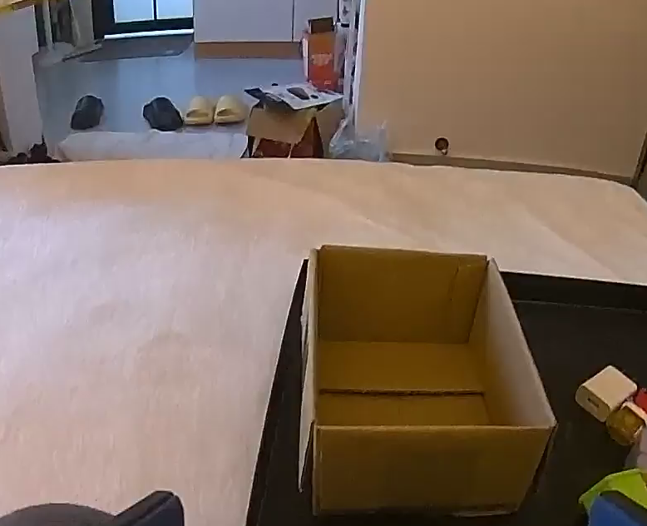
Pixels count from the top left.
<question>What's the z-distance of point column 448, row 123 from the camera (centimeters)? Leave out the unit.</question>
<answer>178.6</answer>
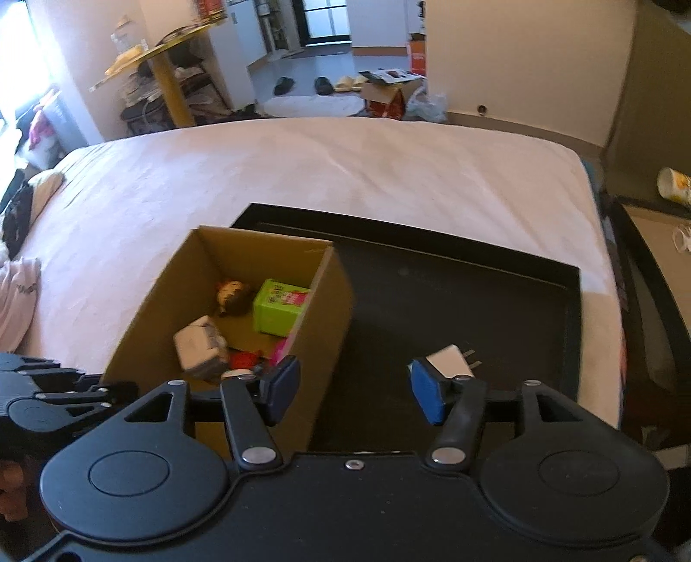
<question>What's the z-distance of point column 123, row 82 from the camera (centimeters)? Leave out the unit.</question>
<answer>114.0</answer>
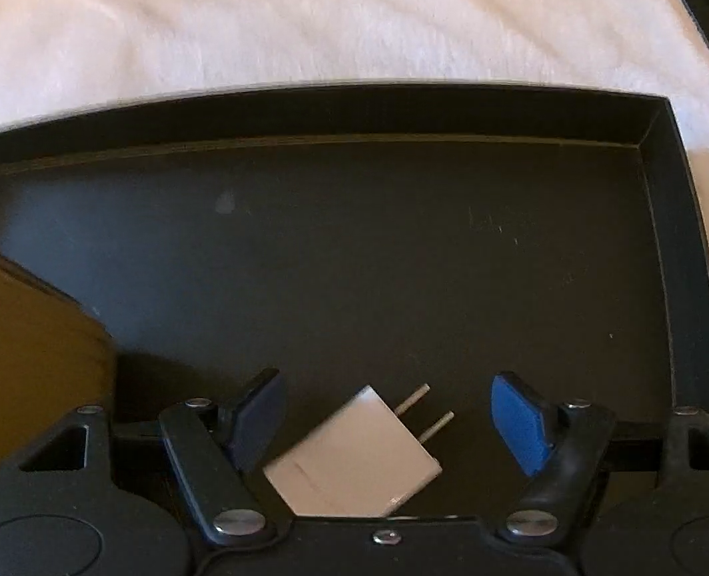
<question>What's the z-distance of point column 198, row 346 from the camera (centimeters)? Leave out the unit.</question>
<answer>18.7</answer>
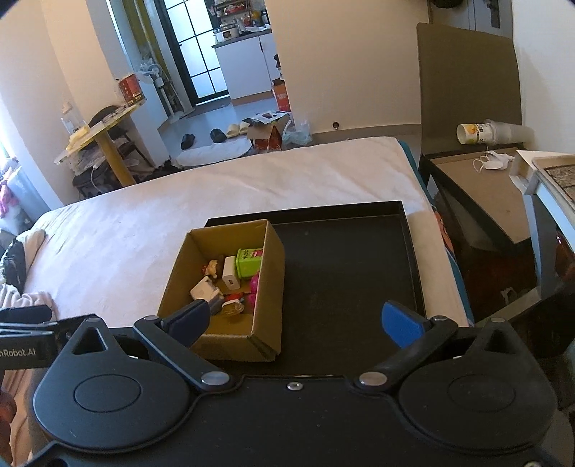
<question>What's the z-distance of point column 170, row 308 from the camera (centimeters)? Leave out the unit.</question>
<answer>35.4</answer>
